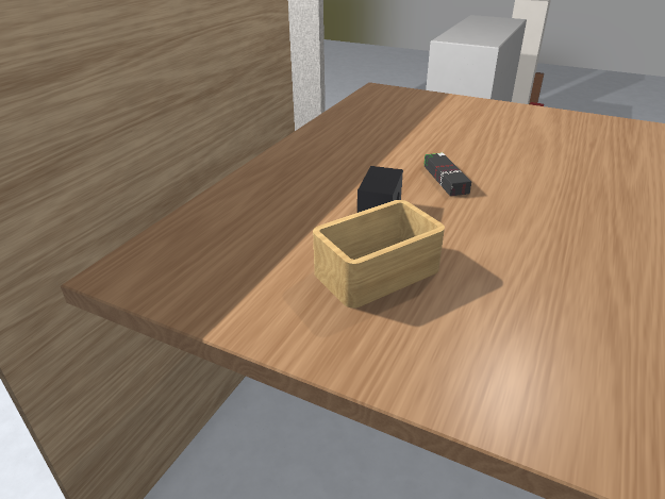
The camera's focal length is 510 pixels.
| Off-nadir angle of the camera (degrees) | 56 |
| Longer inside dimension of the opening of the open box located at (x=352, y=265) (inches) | 4.9 |
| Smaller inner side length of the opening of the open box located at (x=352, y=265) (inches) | 2.8 |
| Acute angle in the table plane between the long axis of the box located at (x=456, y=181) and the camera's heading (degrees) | 12 |
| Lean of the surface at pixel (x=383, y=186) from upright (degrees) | 90 |
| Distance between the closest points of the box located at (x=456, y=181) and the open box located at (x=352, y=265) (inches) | 5.9 |
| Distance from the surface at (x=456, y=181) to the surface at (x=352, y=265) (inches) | 12.5 |
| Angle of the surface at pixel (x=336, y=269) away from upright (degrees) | 0 |
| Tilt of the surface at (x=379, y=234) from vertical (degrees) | 0 |
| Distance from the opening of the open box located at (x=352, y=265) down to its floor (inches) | 2.1 |
